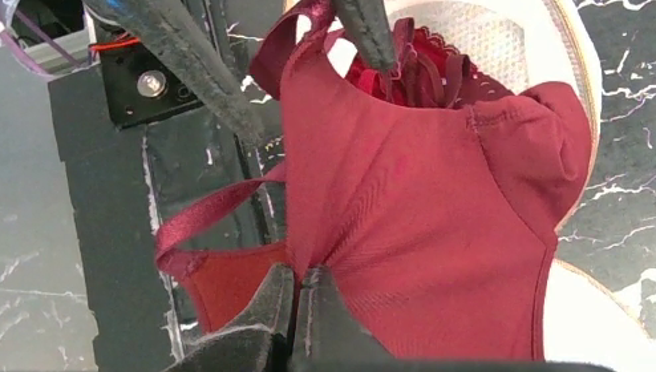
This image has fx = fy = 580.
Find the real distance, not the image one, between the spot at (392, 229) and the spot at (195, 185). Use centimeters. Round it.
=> 23cm
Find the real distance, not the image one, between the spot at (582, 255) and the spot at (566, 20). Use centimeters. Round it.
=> 15cm
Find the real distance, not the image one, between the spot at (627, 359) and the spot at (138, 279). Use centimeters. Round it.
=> 29cm
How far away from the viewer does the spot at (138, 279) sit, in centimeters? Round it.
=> 36cm
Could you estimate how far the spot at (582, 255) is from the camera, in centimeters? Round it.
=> 33cm
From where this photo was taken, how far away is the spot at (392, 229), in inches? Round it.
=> 7in
